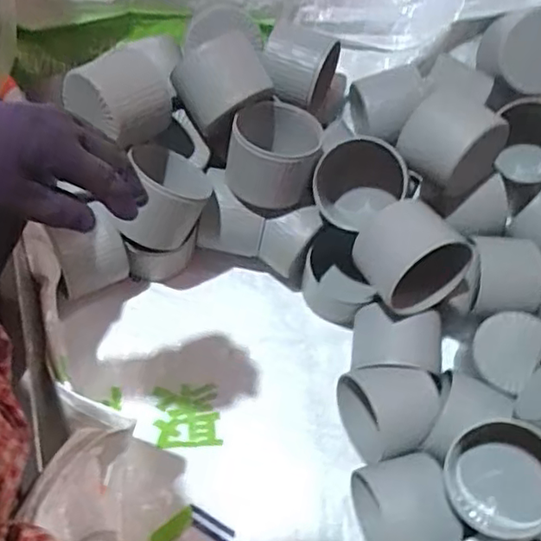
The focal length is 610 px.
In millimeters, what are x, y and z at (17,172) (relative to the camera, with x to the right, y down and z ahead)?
(-159, -61, 381)

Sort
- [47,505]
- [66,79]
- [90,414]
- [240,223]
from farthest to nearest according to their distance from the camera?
[240,223], [66,79], [90,414], [47,505]

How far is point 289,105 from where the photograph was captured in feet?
2.489

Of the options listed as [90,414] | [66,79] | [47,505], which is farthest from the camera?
[66,79]

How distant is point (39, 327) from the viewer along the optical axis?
0.637m

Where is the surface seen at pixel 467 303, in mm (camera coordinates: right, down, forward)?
(239, 42, 762)

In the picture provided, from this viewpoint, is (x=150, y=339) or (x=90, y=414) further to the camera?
(x=150, y=339)

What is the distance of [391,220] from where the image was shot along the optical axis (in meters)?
0.715

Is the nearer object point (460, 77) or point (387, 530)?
point (387, 530)

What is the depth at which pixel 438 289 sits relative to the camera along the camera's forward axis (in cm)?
72.3

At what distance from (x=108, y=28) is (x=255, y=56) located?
0.758 feet

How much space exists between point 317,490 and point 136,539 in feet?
0.692

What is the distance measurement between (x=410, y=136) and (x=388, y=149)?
0.198 feet

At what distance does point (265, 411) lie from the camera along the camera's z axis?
75.4 centimetres

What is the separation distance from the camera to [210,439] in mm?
728

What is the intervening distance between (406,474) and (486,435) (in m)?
0.095

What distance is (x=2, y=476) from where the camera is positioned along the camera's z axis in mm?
434

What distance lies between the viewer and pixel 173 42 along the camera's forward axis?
80.5 centimetres

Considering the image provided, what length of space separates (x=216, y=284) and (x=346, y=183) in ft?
0.699

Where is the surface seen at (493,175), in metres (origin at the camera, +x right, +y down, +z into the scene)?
(0.282, -0.120, 0.808)

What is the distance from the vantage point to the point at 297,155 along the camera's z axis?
2.288 ft

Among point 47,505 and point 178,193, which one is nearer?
point 47,505

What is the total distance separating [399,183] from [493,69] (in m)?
0.226
